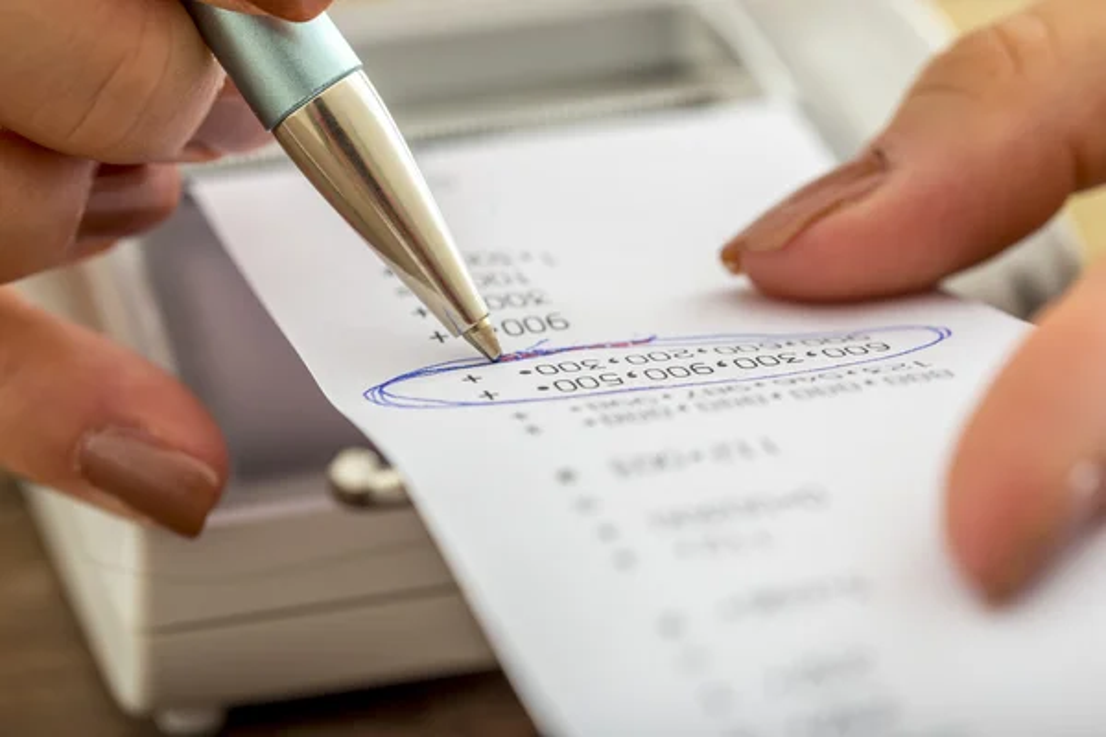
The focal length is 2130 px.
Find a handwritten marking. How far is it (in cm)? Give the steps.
Pixel: (424, 380)
Opposite edges: (369, 391), (950, 336)
Size in the image = sqrt((950 - 369)^2 + (391 - 336)^2) = 584 px
Physical size: about 4.5 cm
Depth = focal length * physical size / size in the image = 2130 * 4.5 / 584 = 16.4 cm
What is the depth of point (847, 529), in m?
0.144
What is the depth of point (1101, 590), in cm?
14.1
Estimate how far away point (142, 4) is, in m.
0.165
